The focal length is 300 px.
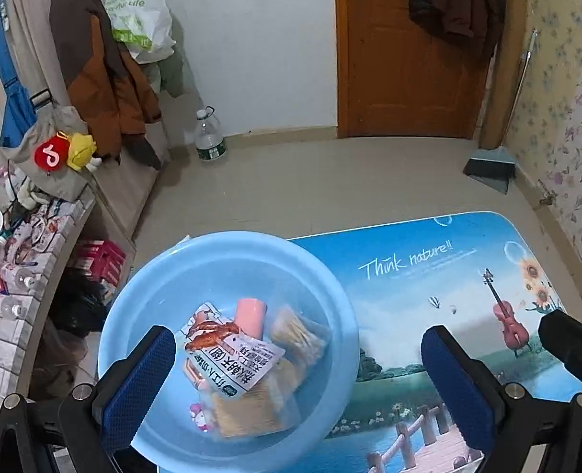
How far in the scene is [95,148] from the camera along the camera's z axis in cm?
73.5

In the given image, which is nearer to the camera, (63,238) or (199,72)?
(63,238)

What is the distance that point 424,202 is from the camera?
1256mm

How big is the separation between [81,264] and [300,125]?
1323 millimetres

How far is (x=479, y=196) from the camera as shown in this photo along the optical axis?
4.119 ft

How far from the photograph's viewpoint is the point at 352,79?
1374 mm

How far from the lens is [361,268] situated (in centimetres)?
40.0

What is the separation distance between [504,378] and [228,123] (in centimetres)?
166.5

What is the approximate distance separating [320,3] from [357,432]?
1.542 metres

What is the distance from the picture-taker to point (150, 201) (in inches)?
57.38

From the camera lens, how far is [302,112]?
1541mm

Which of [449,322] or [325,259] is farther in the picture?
[325,259]

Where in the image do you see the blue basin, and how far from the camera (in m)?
[146,301], 0.307 m

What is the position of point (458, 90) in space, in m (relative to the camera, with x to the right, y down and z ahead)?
(0.970, -0.862, 1.365)

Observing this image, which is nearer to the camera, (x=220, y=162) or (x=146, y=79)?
(x=146, y=79)

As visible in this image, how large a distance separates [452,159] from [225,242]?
5.186ft

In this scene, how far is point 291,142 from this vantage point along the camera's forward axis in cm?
166.2

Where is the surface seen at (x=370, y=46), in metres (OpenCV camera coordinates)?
(0.392, -0.960, 1.224)
